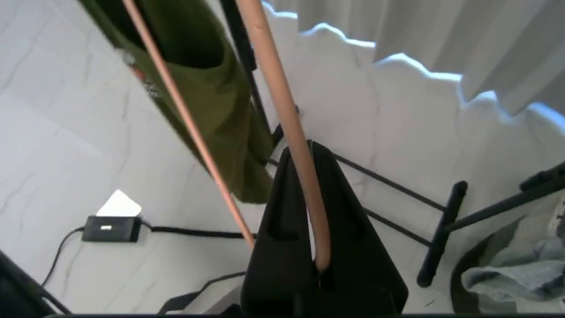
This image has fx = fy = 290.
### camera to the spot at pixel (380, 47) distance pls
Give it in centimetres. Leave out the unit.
124.3

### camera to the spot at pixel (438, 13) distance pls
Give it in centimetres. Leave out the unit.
103.9

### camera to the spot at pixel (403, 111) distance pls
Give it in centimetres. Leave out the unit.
119.9

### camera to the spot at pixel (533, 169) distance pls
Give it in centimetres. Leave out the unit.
104.4

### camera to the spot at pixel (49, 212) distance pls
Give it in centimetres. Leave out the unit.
113.3

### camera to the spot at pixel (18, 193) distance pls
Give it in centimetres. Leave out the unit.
117.5

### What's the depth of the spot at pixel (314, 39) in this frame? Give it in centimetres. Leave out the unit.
141.3

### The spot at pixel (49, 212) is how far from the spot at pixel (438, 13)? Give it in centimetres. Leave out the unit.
168.9

